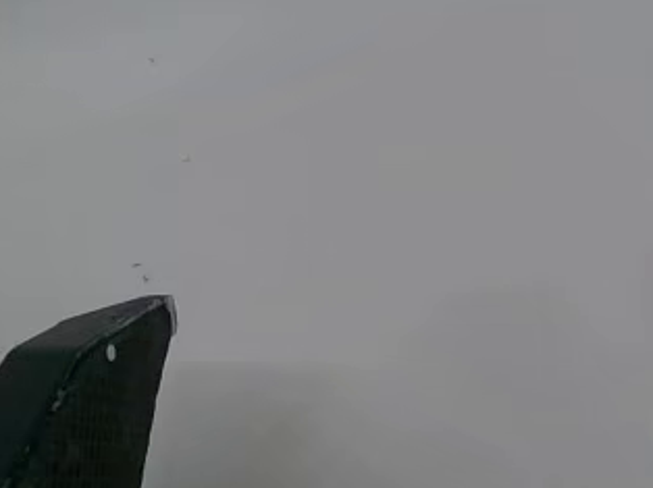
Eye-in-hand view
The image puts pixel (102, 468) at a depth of 78 mm.
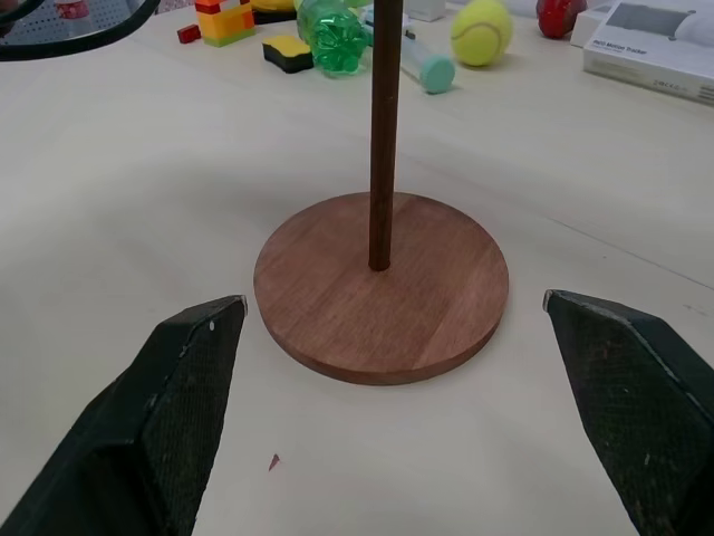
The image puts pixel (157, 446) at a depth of 60 mm.
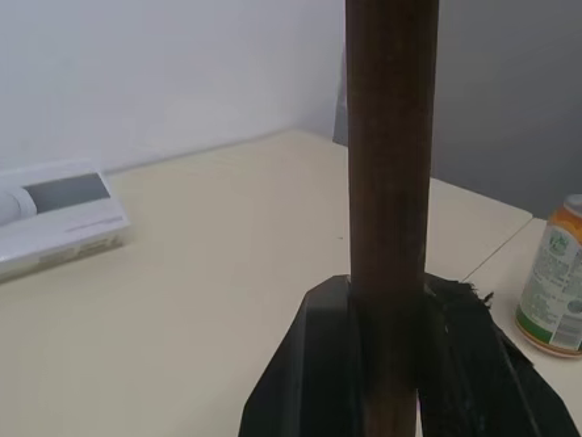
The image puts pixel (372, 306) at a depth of 81 mm.
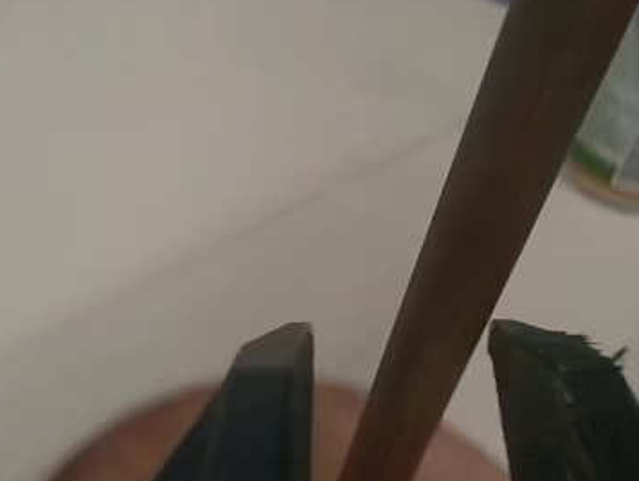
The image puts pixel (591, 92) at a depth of 73 mm.
